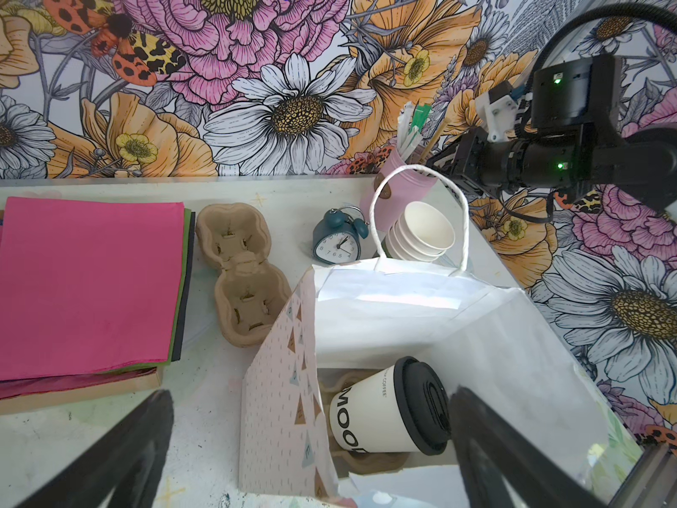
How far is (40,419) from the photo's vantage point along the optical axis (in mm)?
275

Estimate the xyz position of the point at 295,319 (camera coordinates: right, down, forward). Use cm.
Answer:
(-3.1, 4.2, 19.8)

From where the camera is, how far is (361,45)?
48.5 centimetres

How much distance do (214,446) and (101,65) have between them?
1.568ft

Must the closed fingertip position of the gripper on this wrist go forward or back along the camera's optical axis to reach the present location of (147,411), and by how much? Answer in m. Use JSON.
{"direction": "back", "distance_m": 0.017}

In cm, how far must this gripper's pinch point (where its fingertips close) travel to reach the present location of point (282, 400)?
12.5

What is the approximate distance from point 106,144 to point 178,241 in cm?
23.1

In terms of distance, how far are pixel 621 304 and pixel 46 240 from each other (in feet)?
3.369

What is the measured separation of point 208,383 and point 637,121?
2.916 ft

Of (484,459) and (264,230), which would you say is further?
(264,230)

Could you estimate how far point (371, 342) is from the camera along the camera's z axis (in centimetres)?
33.8

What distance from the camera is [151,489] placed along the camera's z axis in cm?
7.9

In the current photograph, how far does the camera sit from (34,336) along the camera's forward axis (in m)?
0.269

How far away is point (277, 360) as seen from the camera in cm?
22.7

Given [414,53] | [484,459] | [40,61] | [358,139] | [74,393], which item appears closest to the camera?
[484,459]

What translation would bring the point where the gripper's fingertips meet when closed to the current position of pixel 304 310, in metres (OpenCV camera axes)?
(-0.014, -0.014, 0.089)

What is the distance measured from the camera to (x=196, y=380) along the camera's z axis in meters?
0.354

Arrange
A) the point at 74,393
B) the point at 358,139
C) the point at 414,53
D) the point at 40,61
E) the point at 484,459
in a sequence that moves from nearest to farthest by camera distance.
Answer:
the point at 484,459, the point at 74,393, the point at 40,61, the point at 414,53, the point at 358,139

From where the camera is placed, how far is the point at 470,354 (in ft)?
1.024

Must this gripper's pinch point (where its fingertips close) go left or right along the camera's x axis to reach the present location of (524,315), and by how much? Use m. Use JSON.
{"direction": "right", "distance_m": 0.172}

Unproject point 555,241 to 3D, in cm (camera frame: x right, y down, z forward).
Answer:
(52.8, -2.9, 75.1)

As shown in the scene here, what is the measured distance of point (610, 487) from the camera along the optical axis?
54.2 centimetres

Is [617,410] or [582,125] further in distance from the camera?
[617,410]

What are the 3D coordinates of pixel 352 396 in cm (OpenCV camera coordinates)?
(1.4, 15.5, 34.3)

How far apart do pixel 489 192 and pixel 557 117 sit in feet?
0.402

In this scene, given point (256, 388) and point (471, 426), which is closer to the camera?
point (471, 426)

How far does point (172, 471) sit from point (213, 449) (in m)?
0.043
